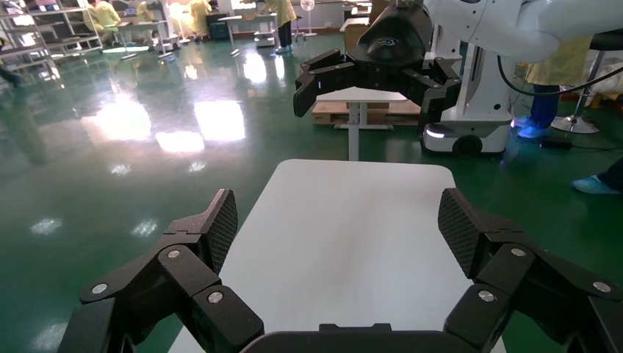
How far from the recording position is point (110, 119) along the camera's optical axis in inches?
126.59

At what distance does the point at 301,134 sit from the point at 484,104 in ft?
4.95

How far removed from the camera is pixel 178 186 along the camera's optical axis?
2279 mm

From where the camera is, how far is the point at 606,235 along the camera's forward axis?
1.68m

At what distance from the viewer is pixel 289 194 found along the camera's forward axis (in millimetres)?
812

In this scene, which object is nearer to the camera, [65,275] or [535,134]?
[65,275]

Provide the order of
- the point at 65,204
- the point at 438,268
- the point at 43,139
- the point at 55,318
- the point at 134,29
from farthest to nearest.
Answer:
the point at 134,29
the point at 43,139
the point at 65,204
the point at 55,318
the point at 438,268

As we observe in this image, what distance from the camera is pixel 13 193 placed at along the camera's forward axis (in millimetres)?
2219

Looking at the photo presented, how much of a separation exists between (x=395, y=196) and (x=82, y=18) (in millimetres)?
6567

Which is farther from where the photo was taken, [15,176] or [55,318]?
[15,176]

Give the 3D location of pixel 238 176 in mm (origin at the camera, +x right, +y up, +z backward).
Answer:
(-551, 27, -2387)

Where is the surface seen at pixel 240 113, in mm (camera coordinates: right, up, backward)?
(-752, 701, -3355)

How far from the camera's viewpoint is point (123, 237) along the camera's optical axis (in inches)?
73.55

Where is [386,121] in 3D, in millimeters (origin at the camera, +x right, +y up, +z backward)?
(687, 547, -2980)

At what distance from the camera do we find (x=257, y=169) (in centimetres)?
246.7

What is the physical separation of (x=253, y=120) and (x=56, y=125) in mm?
1921

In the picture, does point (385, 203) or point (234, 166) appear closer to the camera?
point (385, 203)

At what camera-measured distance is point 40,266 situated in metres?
1.69

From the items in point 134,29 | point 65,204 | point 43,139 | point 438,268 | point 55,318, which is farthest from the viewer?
point 134,29

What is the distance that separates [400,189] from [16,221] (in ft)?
7.80

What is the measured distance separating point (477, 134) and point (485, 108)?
19.5 centimetres

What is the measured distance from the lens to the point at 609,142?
2.60 meters

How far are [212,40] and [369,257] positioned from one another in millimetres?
6586
